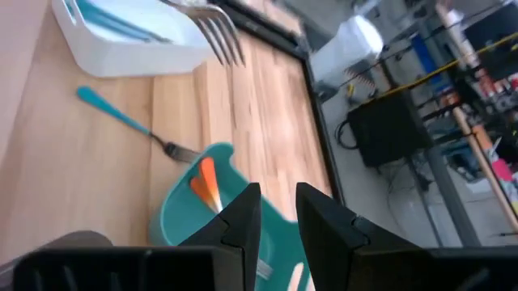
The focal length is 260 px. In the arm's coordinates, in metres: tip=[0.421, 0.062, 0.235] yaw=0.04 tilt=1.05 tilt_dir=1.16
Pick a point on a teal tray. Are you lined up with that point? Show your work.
Teal tray: at (182, 218)
Where the gripper would land if lowered vertically: (127, 257)
Gap right in the picture ≈ 0.054 m
Gap up in the picture ≈ 0.051 m
Picture right, in the arm's axes = (cos(yaw), sin(yaw)) = (cos(0.04), sin(0.04)) = (0.999, 0.040)
Picture up, in the arm's axes = (-sin(yaw), cos(yaw)) = (-0.040, 0.999)
Move = gap right × picture right + gap up × picture up = 0.054 × (0.999, 0.040) + 0.051 × (-0.040, 0.999) = (0.052, 0.053) m
Goal = tip + move = (0.421, 0.062) + (0.052, 0.053) = (0.473, 0.115) m
Length of the move = √(0.052² + 0.053²) = 0.074 m
Lined up (within 0.02 m)? 0.074 ≥ 0.02, so no
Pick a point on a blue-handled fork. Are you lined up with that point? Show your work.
Blue-handled fork: at (121, 117)
Where the gripper would land if lowered vertically: (127, 257)
Gap right in the picture ≈ -0.048 m
Gap up in the picture ≈ 0.163 m
Picture right, in the arm's axes = (cos(yaw), sin(yaw)) = (cos(0.04), sin(0.04)) = (0.999, 0.040)
Picture up, in the arm's axes = (-sin(yaw), cos(yaw)) = (-0.040, 0.999)
Move = gap right × picture right + gap up × picture up = -0.048 × (0.999, 0.040) + 0.163 × (-0.040, 0.999) = (-0.054, 0.161) m
Goal = tip + move = (0.421, 0.062) + (-0.054, 0.161) = (0.367, 0.223) m
Length of the move = √((-0.054)² + 0.161²) = 0.170 m
Lined up (within 0.02 m)? 0.170 ≥ 0.02, so no
